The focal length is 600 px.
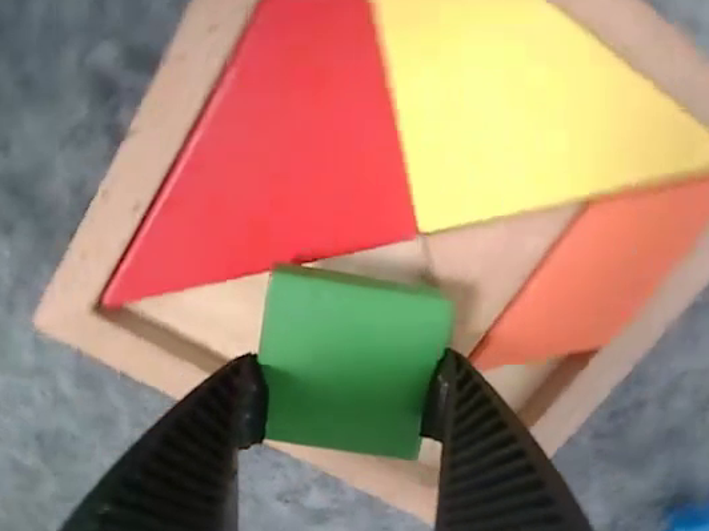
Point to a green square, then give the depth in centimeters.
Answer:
[356, 348], 12.7 centimeters

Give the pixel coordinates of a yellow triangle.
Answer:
[527,95]

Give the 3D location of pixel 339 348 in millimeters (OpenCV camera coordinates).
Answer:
(-3, 17, 127)

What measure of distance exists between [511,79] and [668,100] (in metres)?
0.04

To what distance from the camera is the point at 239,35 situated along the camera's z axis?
12.4 centimetres

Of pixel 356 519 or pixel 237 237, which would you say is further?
pixel 356 519

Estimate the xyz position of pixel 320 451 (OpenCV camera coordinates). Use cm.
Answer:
(-0.9, 4.8, 15.6)

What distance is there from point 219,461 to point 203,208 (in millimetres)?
60

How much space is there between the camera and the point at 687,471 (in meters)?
0.18

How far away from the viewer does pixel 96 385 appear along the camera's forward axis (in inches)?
5.93

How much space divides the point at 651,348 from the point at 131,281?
0.435 ft

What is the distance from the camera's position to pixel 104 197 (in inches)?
5.19

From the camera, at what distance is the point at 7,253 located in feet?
0.45

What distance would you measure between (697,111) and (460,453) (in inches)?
3.80

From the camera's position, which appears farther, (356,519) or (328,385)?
(356,519)

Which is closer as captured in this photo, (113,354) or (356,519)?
(113,354)

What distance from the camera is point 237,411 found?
10.8 cm

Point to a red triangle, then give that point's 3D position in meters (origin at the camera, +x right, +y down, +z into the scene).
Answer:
(287, 160), at (-0.015, -0.023, 0.134)

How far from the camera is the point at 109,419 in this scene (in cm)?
15.4

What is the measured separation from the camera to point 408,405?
0.13 meters
